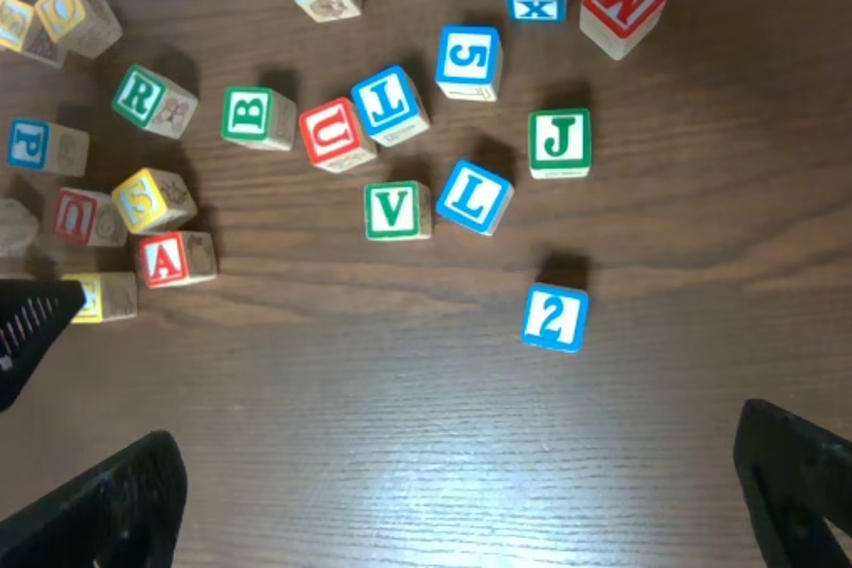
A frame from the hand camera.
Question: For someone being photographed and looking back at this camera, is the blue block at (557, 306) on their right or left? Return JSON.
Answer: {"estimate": "left"}

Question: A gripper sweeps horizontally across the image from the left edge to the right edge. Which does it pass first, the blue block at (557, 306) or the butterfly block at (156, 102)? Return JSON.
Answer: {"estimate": "the butterfly block"}

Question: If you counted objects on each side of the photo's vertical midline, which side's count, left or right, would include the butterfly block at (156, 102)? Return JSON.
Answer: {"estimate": "left"}

